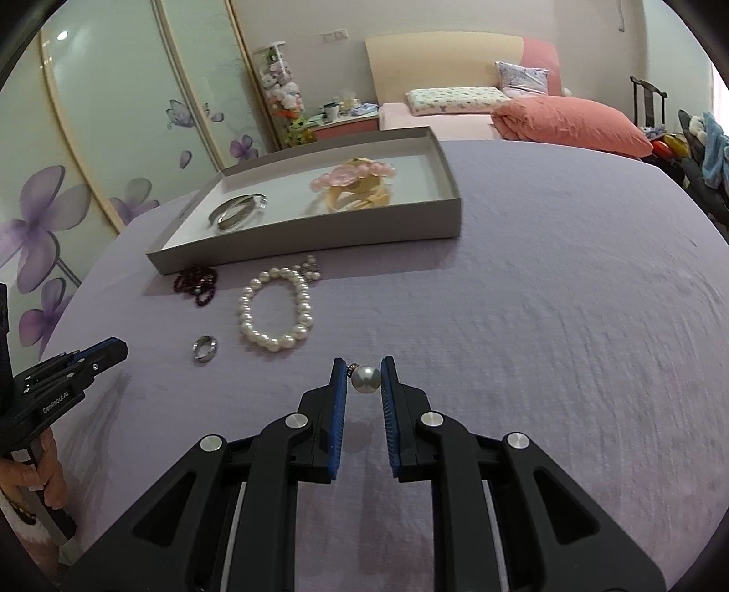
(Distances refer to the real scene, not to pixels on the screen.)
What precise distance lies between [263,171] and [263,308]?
0.898 ft

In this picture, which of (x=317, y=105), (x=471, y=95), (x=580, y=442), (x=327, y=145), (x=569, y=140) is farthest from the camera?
(x=317, y=105)

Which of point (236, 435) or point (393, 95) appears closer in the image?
point (236, 435)

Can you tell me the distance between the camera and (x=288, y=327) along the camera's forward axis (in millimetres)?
184

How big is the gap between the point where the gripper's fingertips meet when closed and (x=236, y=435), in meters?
0.088

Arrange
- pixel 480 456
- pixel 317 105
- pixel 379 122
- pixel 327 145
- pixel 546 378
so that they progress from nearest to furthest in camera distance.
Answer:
1. pixel 480 456
2. pixel 546 378
3. pixel 327 145
4. pixel 379 122
5. pixel 317 105

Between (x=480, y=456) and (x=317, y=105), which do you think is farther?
(x=317, y=105)

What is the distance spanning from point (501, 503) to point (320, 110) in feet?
7.747

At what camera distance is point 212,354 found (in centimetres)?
17.9

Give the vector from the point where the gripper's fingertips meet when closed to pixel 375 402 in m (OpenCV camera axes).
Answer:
(0.005, 0.019, 0.010)

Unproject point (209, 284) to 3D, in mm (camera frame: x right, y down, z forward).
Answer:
(-141, -10, 230)

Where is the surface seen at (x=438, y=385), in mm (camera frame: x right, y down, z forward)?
(39, 47, 138)

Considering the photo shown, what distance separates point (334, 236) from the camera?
0.215 m

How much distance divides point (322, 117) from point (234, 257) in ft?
6.416

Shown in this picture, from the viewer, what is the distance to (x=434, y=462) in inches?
2.41

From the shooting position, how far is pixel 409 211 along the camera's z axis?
0.629 ft

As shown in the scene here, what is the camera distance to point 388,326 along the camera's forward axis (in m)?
0.169

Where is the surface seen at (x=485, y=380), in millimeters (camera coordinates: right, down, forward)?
(64, 45, 133)

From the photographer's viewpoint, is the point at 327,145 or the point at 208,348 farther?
the point at 327,145

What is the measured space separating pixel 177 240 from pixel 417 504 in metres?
0.369

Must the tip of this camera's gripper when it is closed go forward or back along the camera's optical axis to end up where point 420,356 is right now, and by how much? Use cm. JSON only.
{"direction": "forward", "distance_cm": 2.2}

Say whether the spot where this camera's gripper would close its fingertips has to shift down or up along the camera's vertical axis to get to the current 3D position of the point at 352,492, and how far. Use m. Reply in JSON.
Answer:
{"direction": "down", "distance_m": 0.057}

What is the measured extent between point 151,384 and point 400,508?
0.204 meters

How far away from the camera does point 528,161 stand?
0.926 feet

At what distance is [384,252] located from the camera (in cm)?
21.4

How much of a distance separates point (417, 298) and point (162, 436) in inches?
8.01

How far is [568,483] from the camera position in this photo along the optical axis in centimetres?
4.2
